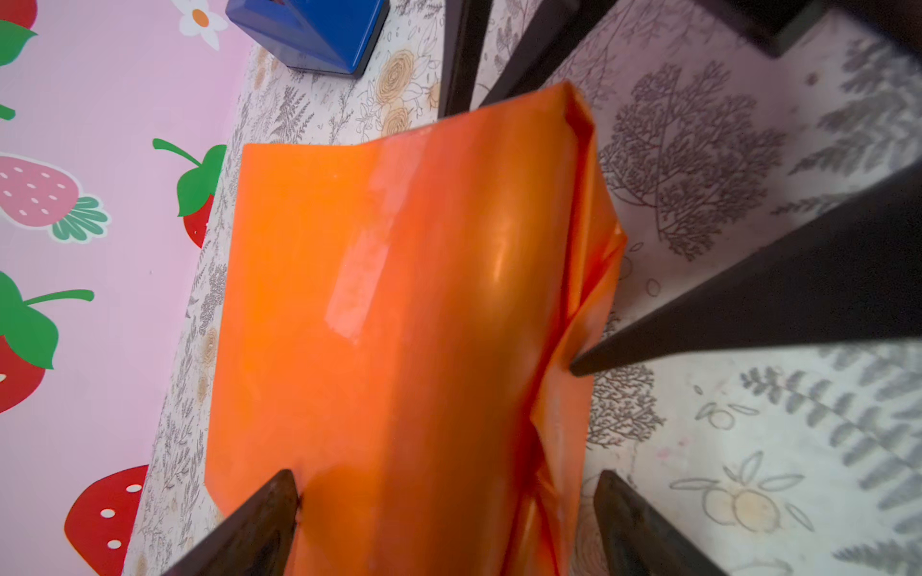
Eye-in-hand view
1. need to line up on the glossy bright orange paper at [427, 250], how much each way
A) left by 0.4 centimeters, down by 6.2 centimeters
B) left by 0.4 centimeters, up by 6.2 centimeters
B) left by 0.4 centimeters, up by 6.2 centimeters
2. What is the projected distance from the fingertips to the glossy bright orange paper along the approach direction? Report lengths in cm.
1.6 centimeters
